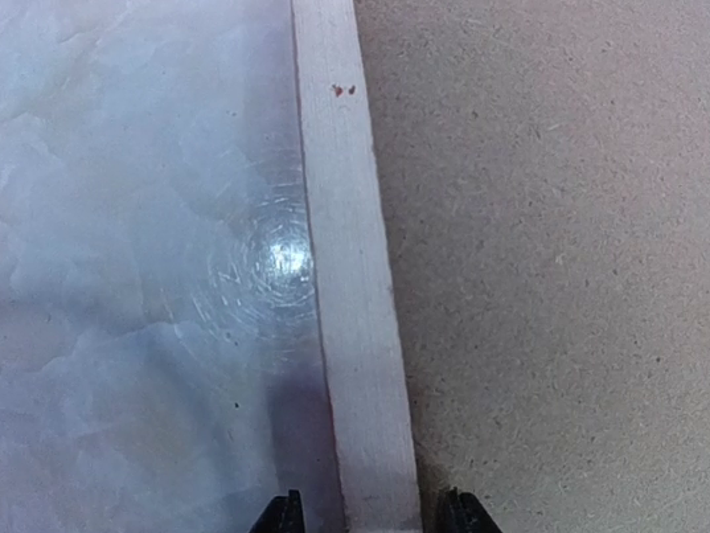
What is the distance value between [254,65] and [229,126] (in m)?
0.020

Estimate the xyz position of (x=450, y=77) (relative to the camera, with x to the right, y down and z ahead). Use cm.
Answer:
(2.6, -5.2, 12.0)

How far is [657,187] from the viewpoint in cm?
11.8

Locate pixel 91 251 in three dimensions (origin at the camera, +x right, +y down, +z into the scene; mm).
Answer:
(-69, -4, 109)

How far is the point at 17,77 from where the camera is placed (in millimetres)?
116

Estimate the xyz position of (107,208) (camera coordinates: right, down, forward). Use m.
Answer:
(-0.065, -0.016, 0.111)

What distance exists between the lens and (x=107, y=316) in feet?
0.350

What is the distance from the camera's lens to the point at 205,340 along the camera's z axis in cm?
10.8

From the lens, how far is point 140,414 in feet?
0.338

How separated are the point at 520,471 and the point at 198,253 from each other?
0.096m

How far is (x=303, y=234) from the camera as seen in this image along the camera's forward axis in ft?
0.377

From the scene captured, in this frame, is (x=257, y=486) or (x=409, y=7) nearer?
(x=257, y=486)

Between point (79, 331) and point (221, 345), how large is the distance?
0.127ft

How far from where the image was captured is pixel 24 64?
0.117 metres

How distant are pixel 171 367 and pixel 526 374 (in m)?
0.086

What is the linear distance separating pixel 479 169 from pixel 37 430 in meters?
0.135

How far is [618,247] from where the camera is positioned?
113 mm

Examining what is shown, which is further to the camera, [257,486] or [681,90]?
[681,90]

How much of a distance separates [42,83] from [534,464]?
0.584ft

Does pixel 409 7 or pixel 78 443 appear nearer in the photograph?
pixel 78 443

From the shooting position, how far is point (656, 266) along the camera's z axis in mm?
114
